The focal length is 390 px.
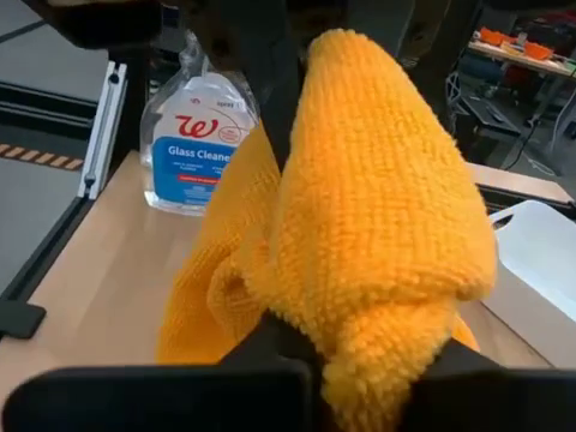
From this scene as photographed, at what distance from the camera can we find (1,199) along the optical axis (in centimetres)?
144.9

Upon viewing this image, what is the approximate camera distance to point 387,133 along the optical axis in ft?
0.260

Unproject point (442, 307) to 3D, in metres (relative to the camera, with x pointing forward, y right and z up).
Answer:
(0.067, 0.027, -0.016)

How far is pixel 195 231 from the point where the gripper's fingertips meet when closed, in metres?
0.312

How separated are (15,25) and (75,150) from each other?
5.586 ft

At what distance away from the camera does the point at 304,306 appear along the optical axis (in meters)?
0.072

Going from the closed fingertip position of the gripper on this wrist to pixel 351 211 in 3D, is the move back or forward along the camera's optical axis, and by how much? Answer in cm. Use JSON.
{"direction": "back", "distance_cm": 3.6}

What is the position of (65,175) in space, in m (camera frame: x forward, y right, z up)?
(1.629, -0.917, 0.166)

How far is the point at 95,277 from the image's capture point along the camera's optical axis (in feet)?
1.087

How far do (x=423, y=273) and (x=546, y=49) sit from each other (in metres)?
3.178

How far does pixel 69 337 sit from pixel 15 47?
289.7 centimetres

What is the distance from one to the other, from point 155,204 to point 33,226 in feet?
4.057

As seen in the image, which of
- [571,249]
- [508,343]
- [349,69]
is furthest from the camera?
[571,249]

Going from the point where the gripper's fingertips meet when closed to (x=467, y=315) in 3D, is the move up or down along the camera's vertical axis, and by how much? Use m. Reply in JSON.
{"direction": "down", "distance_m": 0.083}

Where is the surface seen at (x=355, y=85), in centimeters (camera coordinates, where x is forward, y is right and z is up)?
(8.5, 1.5, 2.8)

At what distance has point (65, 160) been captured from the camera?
1.695m

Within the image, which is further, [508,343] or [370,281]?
[508,343]

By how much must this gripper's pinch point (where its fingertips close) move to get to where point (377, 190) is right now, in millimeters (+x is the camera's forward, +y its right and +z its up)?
(-35, 3, 24)

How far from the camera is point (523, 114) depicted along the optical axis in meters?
3.584

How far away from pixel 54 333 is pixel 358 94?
0.972ft

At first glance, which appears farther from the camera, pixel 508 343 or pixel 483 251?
pixel 508 343

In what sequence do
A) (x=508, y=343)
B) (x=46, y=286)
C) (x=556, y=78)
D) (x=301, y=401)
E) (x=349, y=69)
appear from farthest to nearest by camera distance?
(x=556, y=78), (x=508, y=343), (x=46, y=286), (x=349, y=69), (x=301, y=401)

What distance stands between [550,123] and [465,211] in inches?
167.00

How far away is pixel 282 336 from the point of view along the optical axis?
68 mm

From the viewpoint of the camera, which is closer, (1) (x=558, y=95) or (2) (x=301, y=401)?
(2) (x=301, y=401)

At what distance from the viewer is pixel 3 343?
10.74 inches

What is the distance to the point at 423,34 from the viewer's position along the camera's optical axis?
4.87 inches
